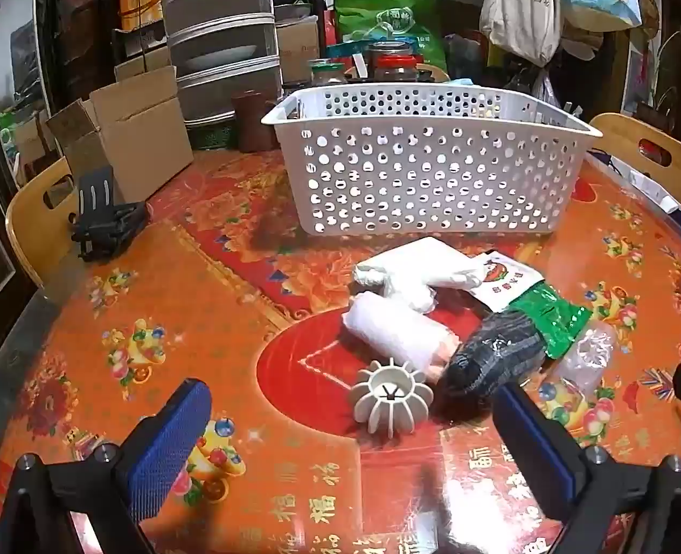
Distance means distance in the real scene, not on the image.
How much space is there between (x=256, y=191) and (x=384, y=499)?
1.286ft

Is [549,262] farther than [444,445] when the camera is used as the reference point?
Yes

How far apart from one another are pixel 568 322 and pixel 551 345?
0.036 m

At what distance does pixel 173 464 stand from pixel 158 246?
335 mm

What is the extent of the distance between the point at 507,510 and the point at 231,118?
0.714 metres

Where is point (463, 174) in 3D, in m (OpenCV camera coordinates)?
(0.102, -0.086, 0.254)

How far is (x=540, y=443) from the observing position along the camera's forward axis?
0.069 meters

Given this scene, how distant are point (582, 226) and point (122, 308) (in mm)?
513

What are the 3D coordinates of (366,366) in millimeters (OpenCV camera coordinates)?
(17, 58, 213)

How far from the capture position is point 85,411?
7.33 inches

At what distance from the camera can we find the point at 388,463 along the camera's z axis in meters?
0.161

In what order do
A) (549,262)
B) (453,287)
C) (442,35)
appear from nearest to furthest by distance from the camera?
(453,287) < (549,262) < (442,35)

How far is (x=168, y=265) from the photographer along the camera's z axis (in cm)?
31.8

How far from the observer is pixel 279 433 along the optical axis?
18.0 centimetres

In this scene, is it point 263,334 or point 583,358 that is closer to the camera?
point 583,358

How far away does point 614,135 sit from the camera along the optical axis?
0.570 m

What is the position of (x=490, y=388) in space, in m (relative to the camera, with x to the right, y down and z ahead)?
(0.077, 0.057, 0.152)

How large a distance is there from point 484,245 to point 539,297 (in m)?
0.091

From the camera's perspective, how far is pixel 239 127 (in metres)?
0.548

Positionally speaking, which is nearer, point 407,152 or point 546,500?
point 546,500

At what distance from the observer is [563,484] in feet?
0.175

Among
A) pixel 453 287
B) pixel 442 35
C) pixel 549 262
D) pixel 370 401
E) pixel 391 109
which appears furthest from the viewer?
pixel 442 35

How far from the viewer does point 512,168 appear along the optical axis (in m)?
0.242
